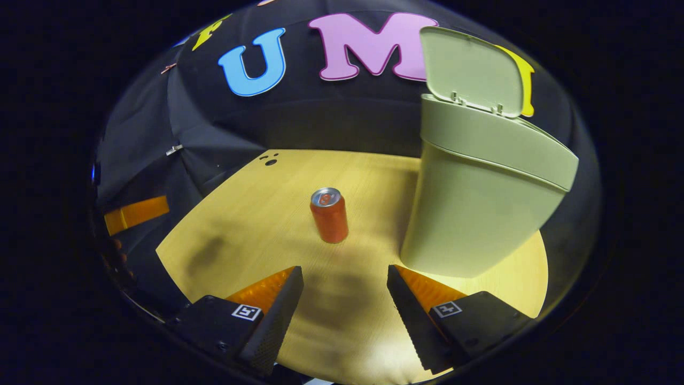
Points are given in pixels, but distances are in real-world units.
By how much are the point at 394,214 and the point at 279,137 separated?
604 millimetres

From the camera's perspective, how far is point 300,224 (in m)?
0.390

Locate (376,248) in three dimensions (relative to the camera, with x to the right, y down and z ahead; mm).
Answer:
(67, 114, 318)

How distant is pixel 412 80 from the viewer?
0.322 meters

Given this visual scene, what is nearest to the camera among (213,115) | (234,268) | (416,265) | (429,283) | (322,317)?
(429,283)

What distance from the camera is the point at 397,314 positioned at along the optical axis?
0.205m

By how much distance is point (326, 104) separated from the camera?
0.476 meters

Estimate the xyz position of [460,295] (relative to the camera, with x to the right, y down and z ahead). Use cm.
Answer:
(7.6, 7.2, 7.2)

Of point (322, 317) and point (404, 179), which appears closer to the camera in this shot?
point (322, 317)

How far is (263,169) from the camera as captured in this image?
0.655 metres

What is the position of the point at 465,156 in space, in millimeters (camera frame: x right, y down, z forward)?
(100, -38, 110)

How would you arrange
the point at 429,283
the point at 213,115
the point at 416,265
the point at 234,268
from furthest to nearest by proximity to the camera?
the point at 213,115 → the point at 234,268 → the point at 416,265 → the point at 429,283

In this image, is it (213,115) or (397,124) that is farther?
(213,115)

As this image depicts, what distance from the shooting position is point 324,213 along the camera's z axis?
0.283m

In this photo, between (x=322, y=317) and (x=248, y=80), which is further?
(x=248, y=80)

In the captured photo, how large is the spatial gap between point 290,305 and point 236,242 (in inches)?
13.56

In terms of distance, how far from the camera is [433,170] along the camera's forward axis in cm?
14.4

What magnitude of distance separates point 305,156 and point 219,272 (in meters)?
0.581

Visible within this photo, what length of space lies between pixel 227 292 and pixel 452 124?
45.6 centimetres

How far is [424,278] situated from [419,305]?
3.7 centimetres

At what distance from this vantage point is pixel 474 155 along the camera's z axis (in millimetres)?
104

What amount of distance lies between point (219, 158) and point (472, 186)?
1.028 meters

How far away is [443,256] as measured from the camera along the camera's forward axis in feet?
0.687
